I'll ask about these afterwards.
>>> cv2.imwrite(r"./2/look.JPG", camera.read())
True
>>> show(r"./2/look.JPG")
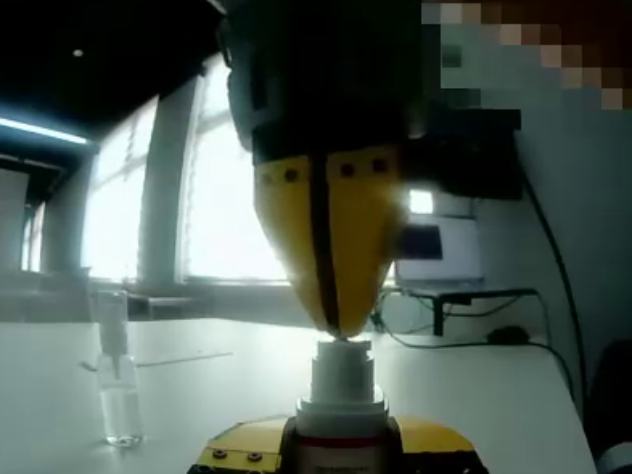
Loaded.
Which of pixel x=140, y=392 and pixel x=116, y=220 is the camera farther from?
pixel x=116, y=220

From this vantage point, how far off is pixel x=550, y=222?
89.9 cm

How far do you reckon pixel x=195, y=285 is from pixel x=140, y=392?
190.5 cm

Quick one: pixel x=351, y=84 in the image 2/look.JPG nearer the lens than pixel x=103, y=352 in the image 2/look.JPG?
yes

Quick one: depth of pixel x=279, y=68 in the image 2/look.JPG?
9.1 cm

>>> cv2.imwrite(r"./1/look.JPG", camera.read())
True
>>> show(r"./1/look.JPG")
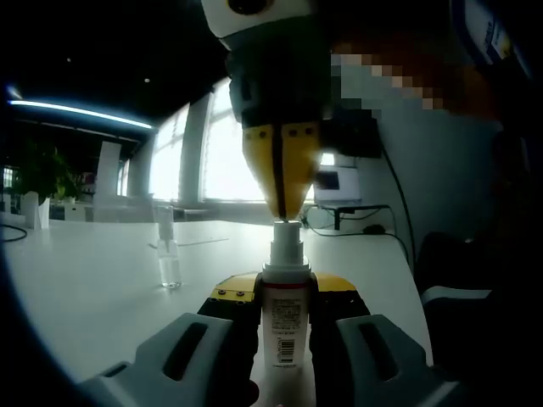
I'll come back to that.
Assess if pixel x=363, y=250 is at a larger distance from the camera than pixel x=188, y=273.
yes

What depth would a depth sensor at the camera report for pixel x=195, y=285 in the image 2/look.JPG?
214.5 cm

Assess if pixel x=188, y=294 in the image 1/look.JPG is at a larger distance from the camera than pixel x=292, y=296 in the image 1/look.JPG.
yes

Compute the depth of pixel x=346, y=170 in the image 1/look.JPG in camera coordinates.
109.4 cm

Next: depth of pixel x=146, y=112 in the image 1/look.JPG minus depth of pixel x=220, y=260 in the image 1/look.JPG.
232.8 cm

